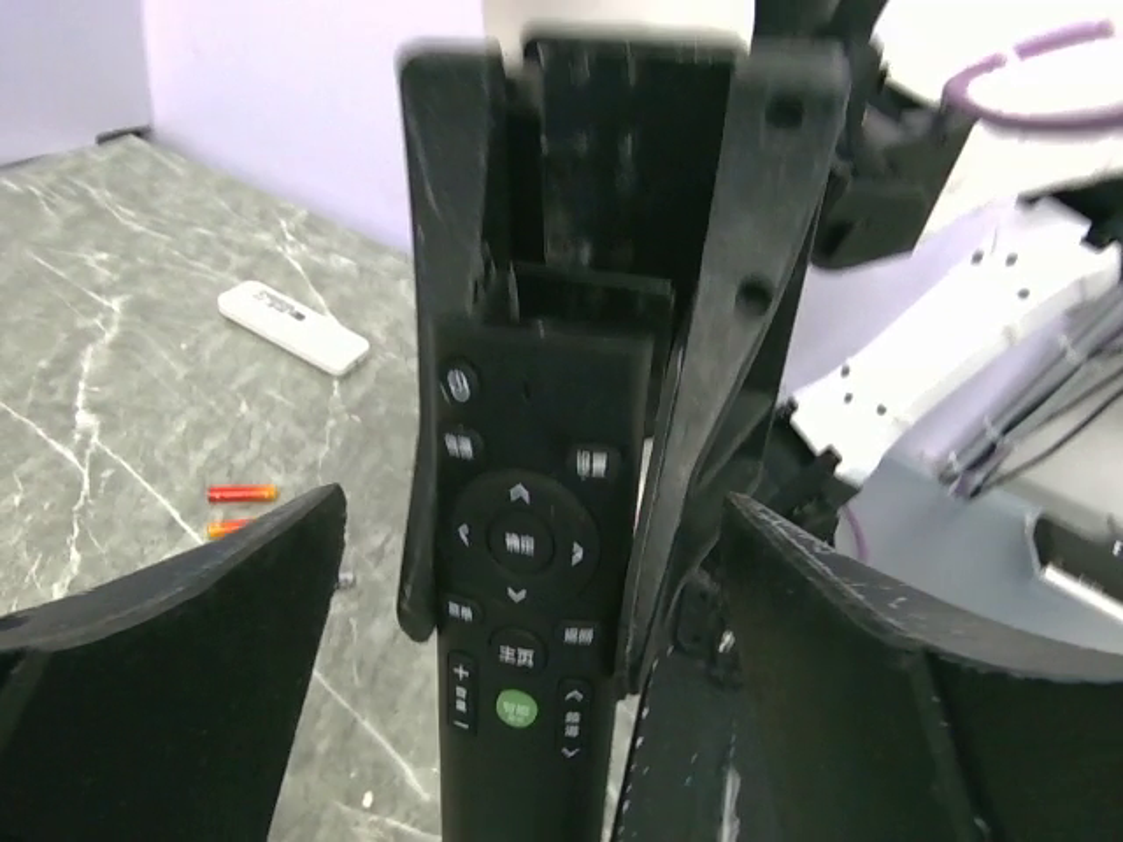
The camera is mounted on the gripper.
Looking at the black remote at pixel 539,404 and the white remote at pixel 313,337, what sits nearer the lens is the black remote.
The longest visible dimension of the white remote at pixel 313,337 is 134 mm.
